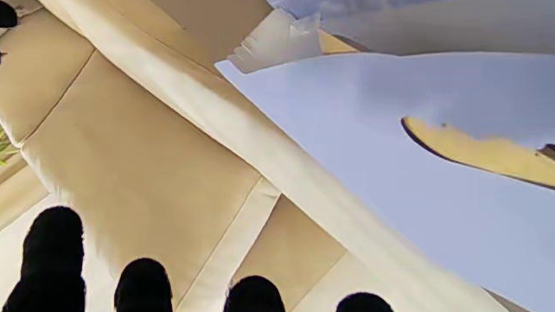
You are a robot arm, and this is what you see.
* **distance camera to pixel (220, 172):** 60.2cm.
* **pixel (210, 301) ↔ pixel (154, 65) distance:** 36.7cm.
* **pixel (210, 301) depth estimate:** 52.2cm.
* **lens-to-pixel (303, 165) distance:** 58.3cm.
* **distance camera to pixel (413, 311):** 50.4cm.
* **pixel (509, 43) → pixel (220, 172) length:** 43.9cm.
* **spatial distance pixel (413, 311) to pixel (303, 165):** 18.1cm.
